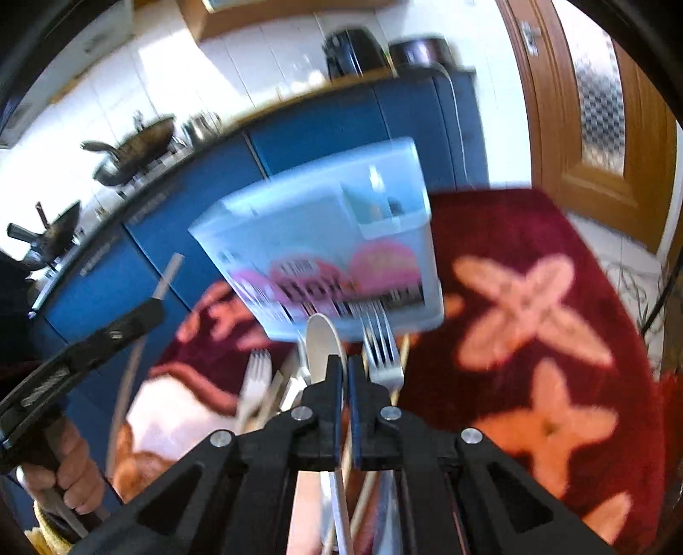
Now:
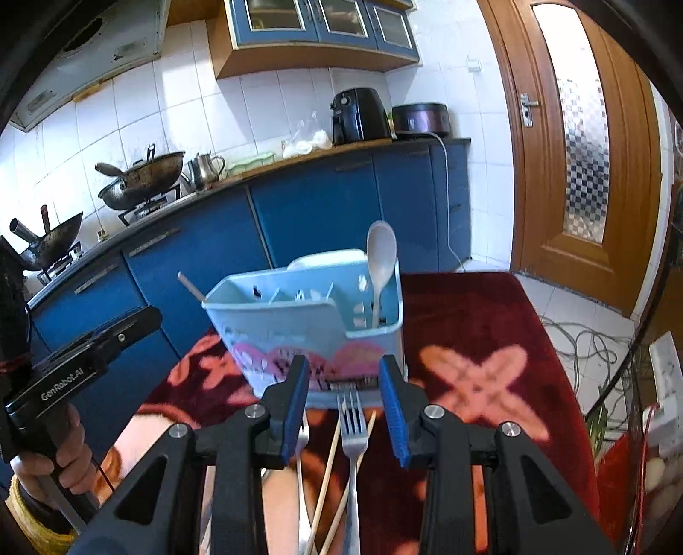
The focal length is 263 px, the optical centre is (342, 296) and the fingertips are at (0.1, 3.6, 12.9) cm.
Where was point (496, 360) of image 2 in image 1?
[542, 270]
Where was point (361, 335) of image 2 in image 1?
[381, 233]
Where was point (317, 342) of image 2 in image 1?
[326, 249]
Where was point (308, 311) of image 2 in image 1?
[309, 210]
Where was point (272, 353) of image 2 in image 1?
[273, 272]
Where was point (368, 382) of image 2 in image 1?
[397, 300]
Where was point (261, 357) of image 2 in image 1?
[263, 282]
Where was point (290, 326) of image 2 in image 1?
[291, 234]
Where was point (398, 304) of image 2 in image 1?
[422, 193]
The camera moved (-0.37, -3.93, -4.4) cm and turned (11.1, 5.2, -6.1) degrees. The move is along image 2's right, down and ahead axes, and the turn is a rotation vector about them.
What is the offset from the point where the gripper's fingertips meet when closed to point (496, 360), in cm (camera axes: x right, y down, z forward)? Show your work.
Match in image 1: (542, 270)
Lens distortion: too large to triangulate
Depth by eye ≈ 26.8 cm
Right of the camera ≈ 18.4 cm
Down from the camera ≈ 7.7 cm
From the fingertips = (right, down, depth) − fingertips = (18.4, 7.7, 26.8) − (0.1, 3.6, 12.9) = (18.3, 4.1, 13.9) cm
If I closed now, would that point be between the fingertips? no
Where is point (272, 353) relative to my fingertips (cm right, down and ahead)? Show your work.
Match in image 1: (273, 272)
Lens distortion: too large to triangulate
Depth by eye ≈ 24.1 cm
Right of the camera ≈ -6.7 cm
Down from the camera ≈ 5.5 cm
From the fingertips = (right, down, depth) − fingertips = (-6.7, 5.5, 24.1) − (0.1, 3.6, 12.9) = (-6.8, 1.9, 11.2) cm
If I closed now, would that point be between the fingertips? no
